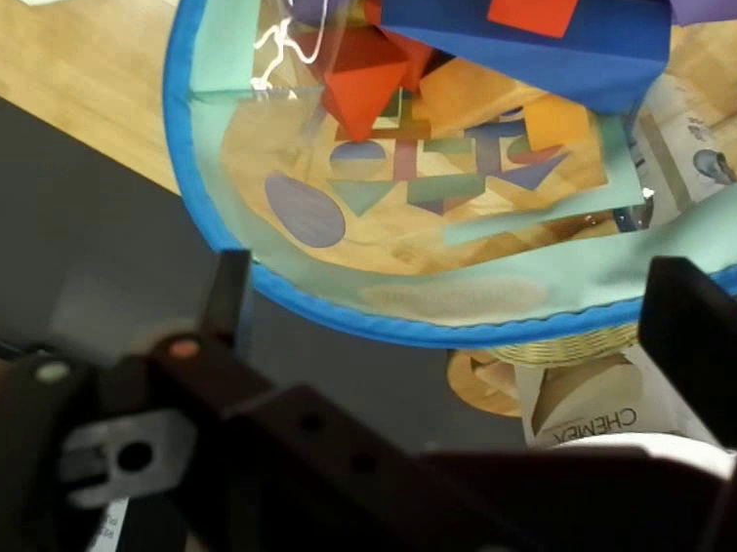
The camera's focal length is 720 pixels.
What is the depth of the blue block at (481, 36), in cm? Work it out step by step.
True span ~ 14.4 cm
Opposite edges: (382, 22), (666, 62)
Apparent span = sqrt((666 - 382)**2 + (62 - 22)**2) = 287 px
Depth = focal length * true span / apparent span = 720 * 14.4 / 287 = 36.1 cm
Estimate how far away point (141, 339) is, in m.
2.640
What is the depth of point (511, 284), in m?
0.358
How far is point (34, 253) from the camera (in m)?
2.317
